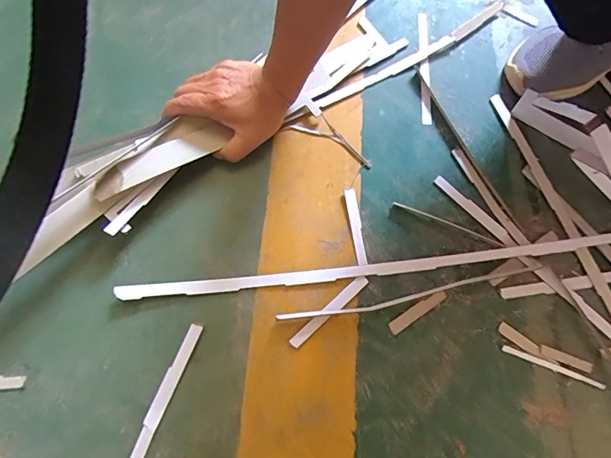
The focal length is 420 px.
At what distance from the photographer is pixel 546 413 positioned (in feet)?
1.294

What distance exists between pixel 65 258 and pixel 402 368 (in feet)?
1.164

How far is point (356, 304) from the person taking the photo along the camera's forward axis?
42.3cm

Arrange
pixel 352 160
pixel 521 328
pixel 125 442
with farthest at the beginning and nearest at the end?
pixel 352 160, pixel 521 328, pixel 125 442

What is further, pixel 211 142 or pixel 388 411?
pixel 211 142

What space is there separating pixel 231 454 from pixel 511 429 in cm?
25.4

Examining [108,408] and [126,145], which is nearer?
[108,408]

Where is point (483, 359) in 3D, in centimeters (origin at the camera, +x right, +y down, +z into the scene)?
(17.1, 12.4, 40.7)

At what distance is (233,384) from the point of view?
399 millimetres

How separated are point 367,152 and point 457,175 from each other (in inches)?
4.07

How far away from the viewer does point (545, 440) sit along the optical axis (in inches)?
15.26

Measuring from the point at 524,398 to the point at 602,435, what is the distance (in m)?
0.073

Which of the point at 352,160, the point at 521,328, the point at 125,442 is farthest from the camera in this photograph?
the point at 352,160

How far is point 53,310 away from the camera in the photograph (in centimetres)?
42.0

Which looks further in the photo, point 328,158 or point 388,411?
point 328,158

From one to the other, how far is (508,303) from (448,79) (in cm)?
27.7

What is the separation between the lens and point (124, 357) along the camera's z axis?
0.406m

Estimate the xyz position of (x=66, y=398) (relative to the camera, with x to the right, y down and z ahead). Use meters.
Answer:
(-0.218, 0.154, 0.390)

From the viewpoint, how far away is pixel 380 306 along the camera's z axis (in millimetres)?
420

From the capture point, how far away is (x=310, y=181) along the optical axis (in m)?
0.469

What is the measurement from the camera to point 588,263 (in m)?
0.437

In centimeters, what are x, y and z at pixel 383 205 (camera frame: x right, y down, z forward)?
(8.5, -2.6, 45.9)

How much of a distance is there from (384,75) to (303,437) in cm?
41.1
